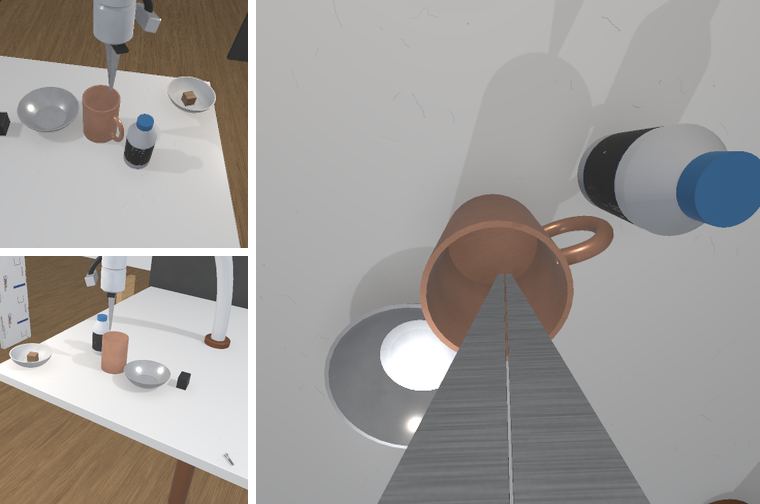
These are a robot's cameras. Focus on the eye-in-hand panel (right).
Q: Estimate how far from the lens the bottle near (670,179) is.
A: 14.3 cm
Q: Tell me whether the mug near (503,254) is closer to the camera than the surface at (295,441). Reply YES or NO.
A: YES
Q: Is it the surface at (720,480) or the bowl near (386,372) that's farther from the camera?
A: The surface at (720,480)
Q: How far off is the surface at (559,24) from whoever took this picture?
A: 21.4 cm
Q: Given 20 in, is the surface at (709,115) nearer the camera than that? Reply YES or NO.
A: YES
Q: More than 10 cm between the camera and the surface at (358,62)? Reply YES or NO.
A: YES
